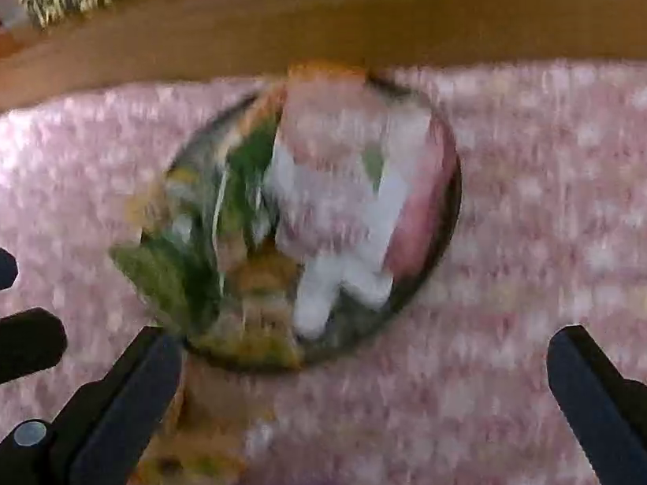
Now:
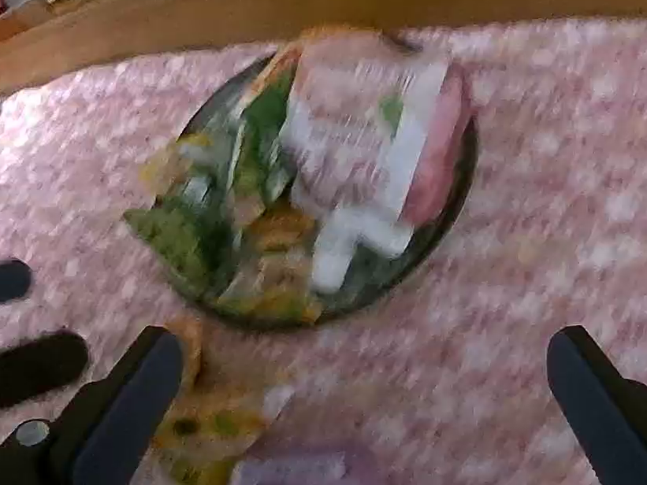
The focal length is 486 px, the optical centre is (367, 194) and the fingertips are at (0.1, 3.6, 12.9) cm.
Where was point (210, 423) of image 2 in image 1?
[192, 461]
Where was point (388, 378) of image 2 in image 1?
[367, 422]
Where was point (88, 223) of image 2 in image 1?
[76, 253]
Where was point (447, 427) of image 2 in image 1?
[423, 471]
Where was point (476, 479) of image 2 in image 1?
out of view
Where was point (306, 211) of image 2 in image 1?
[290, 255]
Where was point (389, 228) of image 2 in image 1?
[370, 276]
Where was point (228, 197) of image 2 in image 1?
[213, 239]
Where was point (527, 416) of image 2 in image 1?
[503, 462]
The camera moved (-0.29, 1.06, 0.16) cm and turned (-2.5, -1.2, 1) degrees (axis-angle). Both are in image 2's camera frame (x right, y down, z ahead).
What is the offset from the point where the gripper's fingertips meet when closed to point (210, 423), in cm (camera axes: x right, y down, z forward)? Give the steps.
Match in image 1: (192, 461)
Lens distortion: too large to triangulate
Depth by eye ≈ 14.9 cm
Right of the camera ≈ -5.5 cm
Down from the camera ≈ 8.0 cm
From the fingertips = (right, down, depth) - fingertips = (-5.5, 8.0, 14.9) - (0.1, 3.6, 12.9) = (-5.6, 4.4, 2.0) cm
Would closing now pinch that exact spot? no
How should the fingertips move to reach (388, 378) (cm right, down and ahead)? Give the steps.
Match in image 1: (367, 422)
Lens distortion: too large to triangulate
Depth by eye ≈ 17.7 cm
Right of the camera ≈ 0.8 cm
Down from the camera ≈ 7.1 cm
From the fingertips = (right, down, depth) - fingertips = (0.8, 7.1, 17.7) - (0.1, 3.6, 12.9) = (0.7, 3.5, 4.8) cm
Would closing now pinch that exact spot? no
